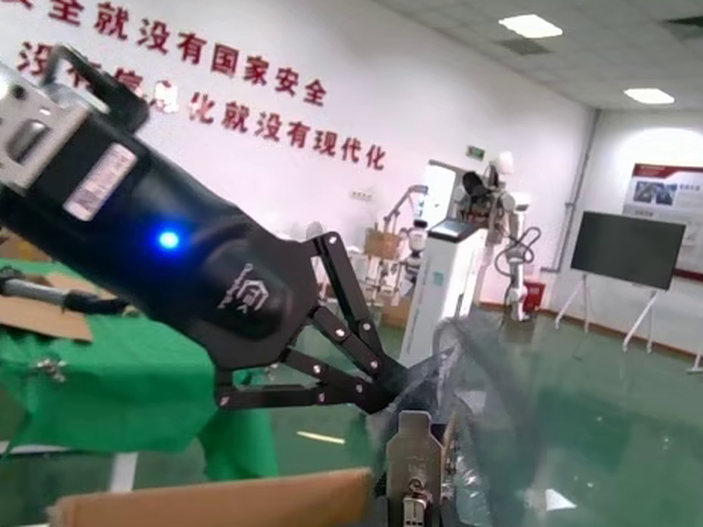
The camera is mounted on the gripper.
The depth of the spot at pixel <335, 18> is twenty feet.
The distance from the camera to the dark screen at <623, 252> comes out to twenty-two feet.
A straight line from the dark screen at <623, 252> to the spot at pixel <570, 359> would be seven feet long.
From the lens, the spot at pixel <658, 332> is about twenty-two feet away.
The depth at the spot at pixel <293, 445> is nine feet.
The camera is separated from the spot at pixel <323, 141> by twenty-one feet.
